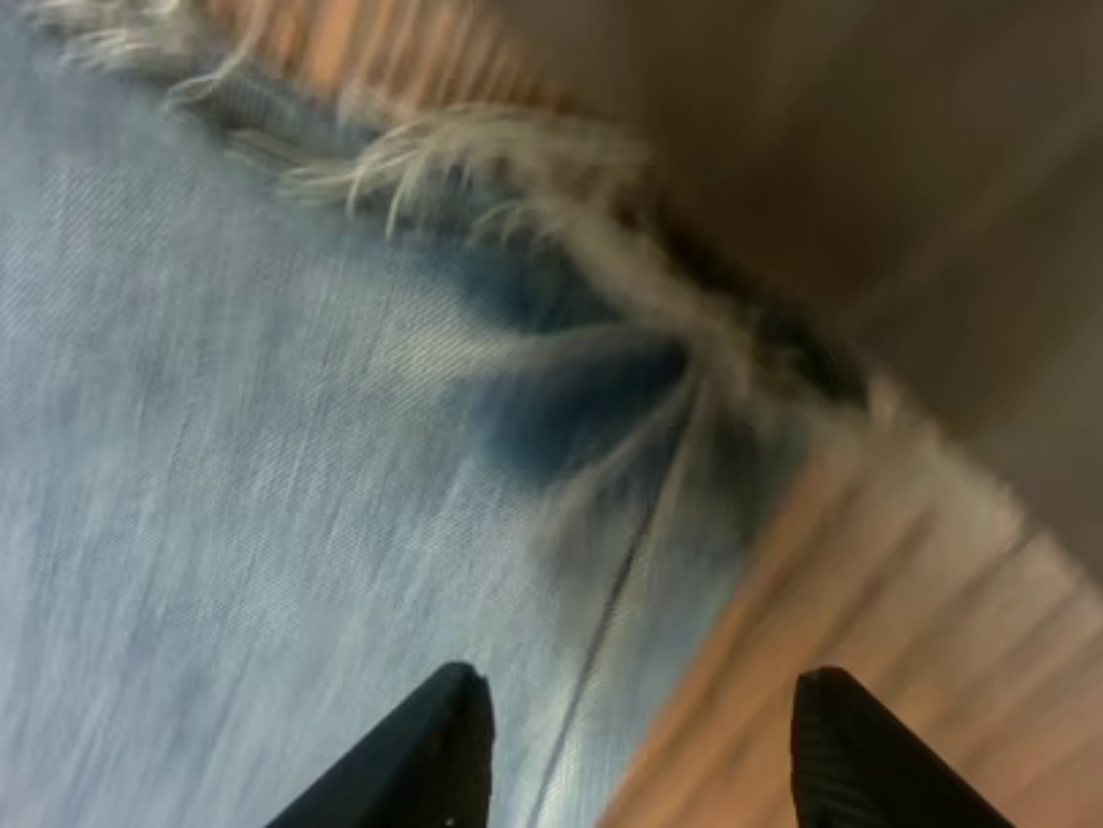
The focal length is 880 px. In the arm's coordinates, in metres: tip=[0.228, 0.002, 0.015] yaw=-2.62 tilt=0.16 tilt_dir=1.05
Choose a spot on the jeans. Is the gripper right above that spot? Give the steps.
Jeans: pixel (245, 449)
Where the gripper would land: (666, 555)
Error right in the picture ~ -0.059 m
Error up in the picture ~ 0.010 m
Picture right, in the arm's axes = (cos(yaw), sin(yaw)) = (cos(-2.62), sin(-2.62)) = (-0.867, -0.498)
Picture up, in the arm's axes = (-sin(yaw), cos(yaw)) = (0.498, -0.867)
Move = error right * picture right + error up * picture up = -0.059 * (-0.867, -0.498) + 0.010 * (0.498, -0.867) = (0.056, 0.021) m
Target = tip + move = (0.228, 0.002) + (0.056, 0.021) = (0.284, 0.023) m
Distance to move = sqrt(0.056**2 + 0.021**2) = 0.060 m
Lined up (within 0.02 m)? 0.060 >= 0.02, so no
